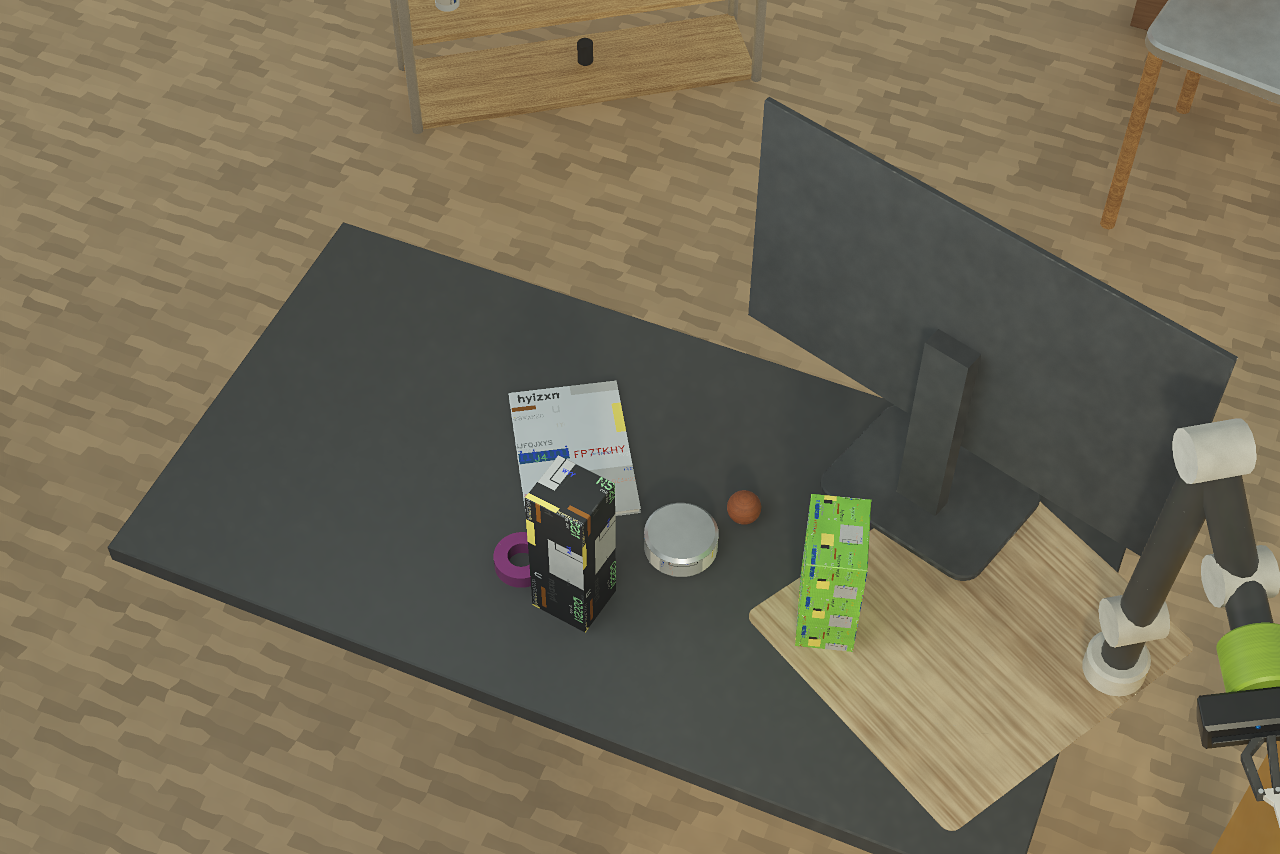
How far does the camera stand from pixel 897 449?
7.396 ft

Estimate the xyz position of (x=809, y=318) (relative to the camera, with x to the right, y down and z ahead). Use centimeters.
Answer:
(19.4, -12.4, 216.2)

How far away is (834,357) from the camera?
2177 mm

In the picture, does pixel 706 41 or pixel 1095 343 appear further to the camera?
pixel 706 41

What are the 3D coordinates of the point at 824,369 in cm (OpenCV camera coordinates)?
(33.3, -10.4, 340.5)

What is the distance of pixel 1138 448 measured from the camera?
1.923 m

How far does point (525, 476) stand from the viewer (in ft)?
7.312

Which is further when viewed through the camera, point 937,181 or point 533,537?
point 937,181

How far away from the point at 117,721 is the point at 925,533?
56.25 inches

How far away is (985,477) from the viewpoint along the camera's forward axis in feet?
7.314

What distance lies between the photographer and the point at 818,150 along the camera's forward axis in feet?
6.443

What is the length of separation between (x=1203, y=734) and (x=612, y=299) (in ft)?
6.281

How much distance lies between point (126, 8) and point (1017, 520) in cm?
256.9

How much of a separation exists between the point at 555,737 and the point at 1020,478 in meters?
1.108

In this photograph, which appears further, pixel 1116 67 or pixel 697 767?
pixel 1116 67

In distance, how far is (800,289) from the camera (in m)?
2.138

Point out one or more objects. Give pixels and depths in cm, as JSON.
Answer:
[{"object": "book", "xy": [575, 436], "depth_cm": 226.5}, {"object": "ball", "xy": [744, 507], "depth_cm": 217.0}]

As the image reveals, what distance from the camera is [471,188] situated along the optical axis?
3681 millimetres
